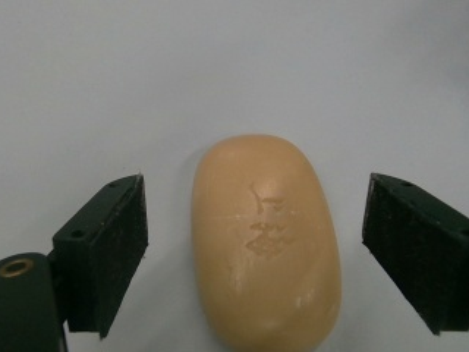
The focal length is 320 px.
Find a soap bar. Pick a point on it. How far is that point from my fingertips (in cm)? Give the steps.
Where the fingertips would meet: at (250, 197), depth: about 11.4 cm
Soap bar: at (264, 242), depth: about 11.9 cm
Ahead = object depth - fingertip depth = 11.9 - 11.4 = 0.5 cm
Right of the fingertips: about 0.6 cm
Down from the fingertips: about 1.7 cm
Distance = sqrt(ahead^2 + right^2 + down^2) = sqrt(0.5^2 + 0.6^2 + 1.7^2) = 1.9 cm
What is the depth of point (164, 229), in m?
0.145
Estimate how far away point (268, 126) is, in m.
0.172
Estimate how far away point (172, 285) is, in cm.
13.4
